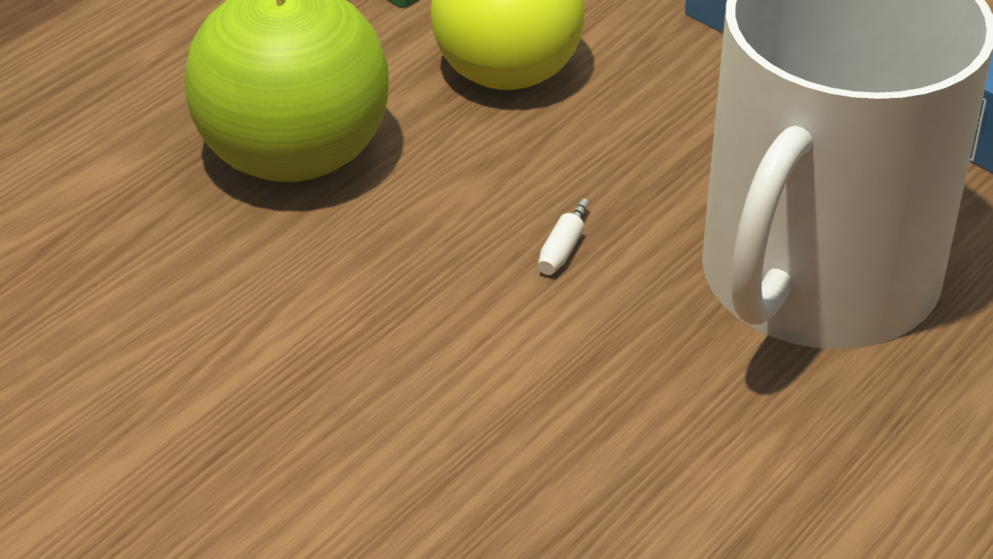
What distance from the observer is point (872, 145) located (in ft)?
1.973

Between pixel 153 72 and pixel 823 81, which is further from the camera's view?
pixel 153 72

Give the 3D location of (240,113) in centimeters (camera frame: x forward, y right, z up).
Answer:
(68.6, -9.3, 6.0)

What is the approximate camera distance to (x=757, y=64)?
0.603m

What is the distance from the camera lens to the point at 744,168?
2.077 feet

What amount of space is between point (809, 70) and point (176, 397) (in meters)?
0.254

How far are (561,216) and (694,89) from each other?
0.348 feet

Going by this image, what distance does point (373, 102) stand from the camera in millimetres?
704

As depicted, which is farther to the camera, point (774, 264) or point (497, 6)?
point (497, 6)

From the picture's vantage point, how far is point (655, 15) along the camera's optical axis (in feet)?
2.667

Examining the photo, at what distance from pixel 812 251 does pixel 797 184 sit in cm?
2.8

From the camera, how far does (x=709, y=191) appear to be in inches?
26.44

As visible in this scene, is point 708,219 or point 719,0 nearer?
point 708,219

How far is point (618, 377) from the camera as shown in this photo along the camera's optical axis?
0.653 m

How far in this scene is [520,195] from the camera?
0.725 m

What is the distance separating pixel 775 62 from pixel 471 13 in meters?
0.128

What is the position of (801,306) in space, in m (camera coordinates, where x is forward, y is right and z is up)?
(0.653, 0.105, -0.009)
